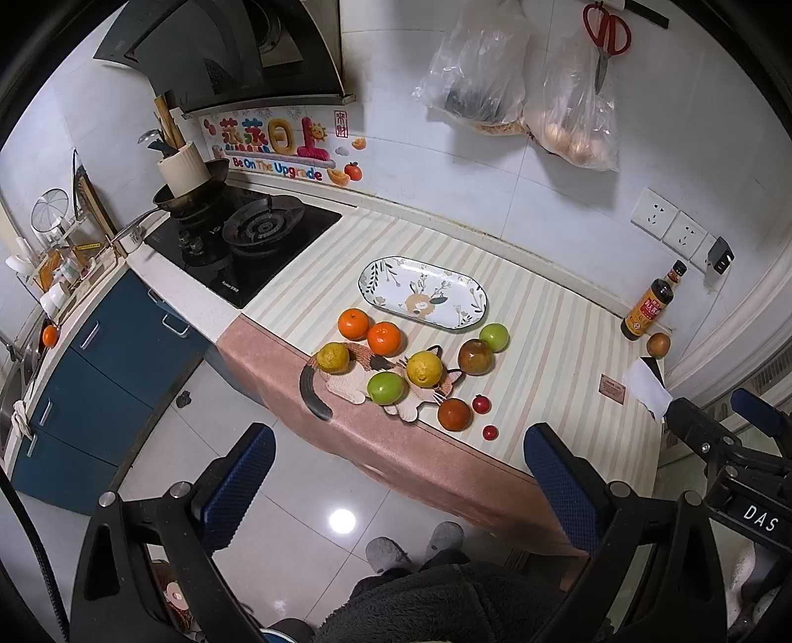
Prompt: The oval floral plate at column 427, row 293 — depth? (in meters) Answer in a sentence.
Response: In this image, the depth of the oval floral plate at column 427, row 293 is roughly 0.655 meters.

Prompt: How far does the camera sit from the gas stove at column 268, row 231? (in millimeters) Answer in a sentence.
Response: The depth of the gas stove at column 268, row 231 is 760 millimeters.

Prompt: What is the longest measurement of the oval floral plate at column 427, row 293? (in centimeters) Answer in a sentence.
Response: The true length of the oval floral plate at column 427, row 293, not its pixel size, is 28.0 centimeters.

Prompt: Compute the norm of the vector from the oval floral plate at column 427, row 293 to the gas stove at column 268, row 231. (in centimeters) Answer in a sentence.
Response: The 3D distance between the oval floral plate at column 427, row 293 and the gas stove at column 268, row 231 comes to 48.4 centimeters.

